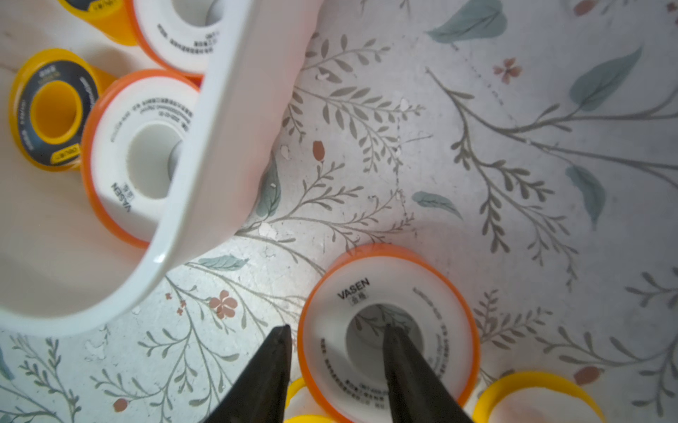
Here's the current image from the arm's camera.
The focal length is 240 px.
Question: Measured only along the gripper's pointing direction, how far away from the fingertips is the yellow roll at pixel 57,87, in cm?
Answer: 7 centimeters

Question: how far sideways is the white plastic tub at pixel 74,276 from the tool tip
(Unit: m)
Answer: left 0.10 meters

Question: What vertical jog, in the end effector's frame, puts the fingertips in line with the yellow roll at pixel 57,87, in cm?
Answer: up 8 centimeters

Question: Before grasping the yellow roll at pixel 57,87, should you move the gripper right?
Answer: no

